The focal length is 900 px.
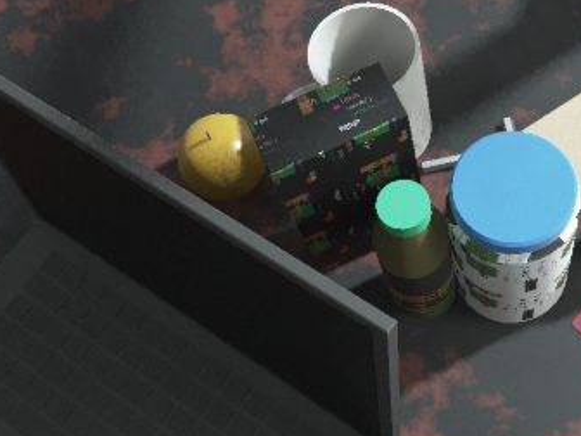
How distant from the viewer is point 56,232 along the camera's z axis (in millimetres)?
698

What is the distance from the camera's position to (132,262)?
0.62m

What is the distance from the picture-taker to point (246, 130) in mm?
655

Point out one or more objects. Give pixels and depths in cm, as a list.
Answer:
- bottle (414, 250): 51.8 cm
- laptop (130, 397): 63.3 cm

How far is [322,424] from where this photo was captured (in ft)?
1.96

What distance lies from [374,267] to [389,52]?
156mm

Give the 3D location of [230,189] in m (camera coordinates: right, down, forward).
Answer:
(-0.041, -0.020, 0.654)

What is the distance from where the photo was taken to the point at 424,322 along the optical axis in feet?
2.04

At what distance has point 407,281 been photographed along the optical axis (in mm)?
550

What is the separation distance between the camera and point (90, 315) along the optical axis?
2.178 feet

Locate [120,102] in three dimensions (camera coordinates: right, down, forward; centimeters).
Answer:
(-13.4, -9.2, 74.7)

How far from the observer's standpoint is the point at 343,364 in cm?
49.1
